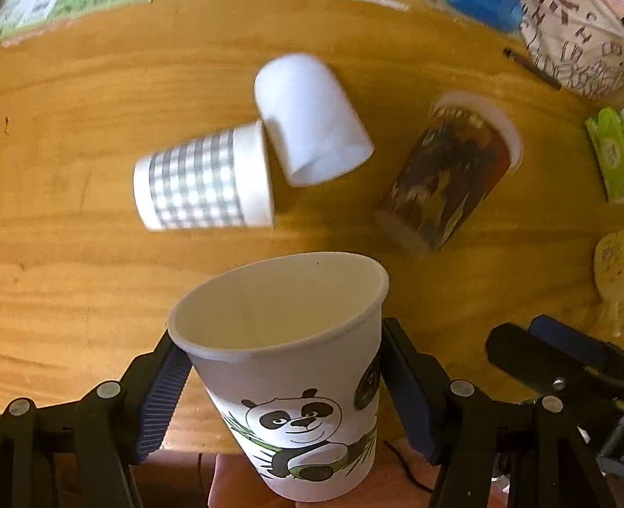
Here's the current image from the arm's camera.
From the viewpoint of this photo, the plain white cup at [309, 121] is two hundred six millimetres away.
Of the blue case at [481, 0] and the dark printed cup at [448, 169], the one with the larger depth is the blue case.
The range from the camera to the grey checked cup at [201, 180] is one hundred eighty millimetres.
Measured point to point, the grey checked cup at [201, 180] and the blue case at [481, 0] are four hundred twenty-six millimetres apart.
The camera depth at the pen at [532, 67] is three hundred thirty-eight millimetres.
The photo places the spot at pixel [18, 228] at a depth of two hundred three millimetres.
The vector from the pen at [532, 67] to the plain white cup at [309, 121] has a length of three hundred eighty-eight millimetres.
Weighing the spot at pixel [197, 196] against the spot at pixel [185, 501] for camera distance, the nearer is the spot at pixel [197, 196].
